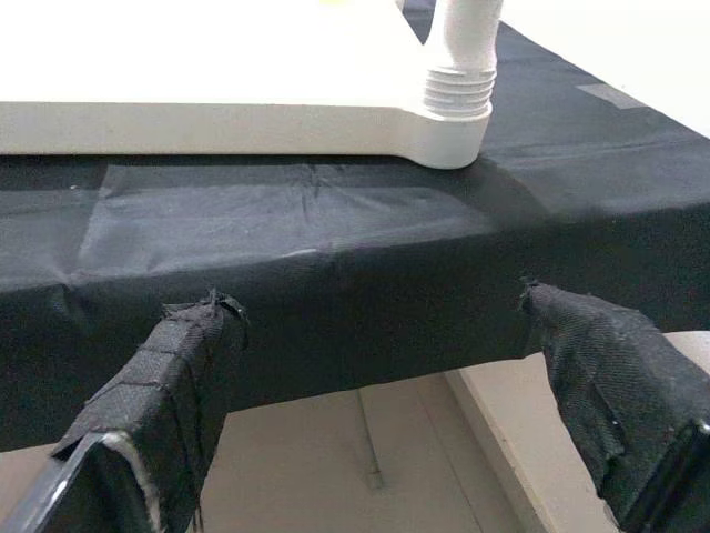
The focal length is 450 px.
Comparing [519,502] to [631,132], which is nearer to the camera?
[631,132]

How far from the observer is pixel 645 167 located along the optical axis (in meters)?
0.304

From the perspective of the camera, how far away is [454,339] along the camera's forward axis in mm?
262

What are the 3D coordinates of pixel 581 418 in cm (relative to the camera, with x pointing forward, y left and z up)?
(8.0, -4.1, -2.7)

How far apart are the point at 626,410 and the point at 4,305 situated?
0.244m

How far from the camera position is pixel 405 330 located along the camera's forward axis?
0.824 ft

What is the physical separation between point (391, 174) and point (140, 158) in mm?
162

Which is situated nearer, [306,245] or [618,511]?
[618,511]

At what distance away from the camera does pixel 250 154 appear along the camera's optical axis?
11.68 inches

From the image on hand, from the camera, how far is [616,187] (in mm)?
280

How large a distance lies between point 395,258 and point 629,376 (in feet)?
0.548

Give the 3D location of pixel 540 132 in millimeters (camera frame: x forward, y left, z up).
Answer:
(338, -140, 103)

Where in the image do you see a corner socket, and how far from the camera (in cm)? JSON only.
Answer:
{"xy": [457, 94], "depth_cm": 26.0}

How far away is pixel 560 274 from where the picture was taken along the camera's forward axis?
25.8cm

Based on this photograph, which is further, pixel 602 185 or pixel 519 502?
pixel 519 502

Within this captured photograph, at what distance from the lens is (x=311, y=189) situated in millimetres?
270

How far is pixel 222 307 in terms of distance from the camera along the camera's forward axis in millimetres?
94

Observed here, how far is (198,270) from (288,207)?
0.065 m
